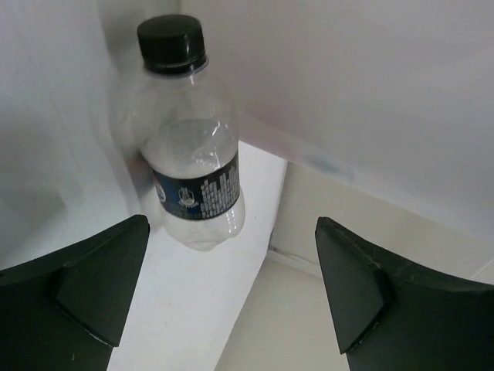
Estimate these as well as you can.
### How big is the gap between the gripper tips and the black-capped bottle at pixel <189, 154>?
1.6 in

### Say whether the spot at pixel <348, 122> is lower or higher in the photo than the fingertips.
higher

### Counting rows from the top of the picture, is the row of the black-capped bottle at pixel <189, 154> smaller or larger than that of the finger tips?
smaller

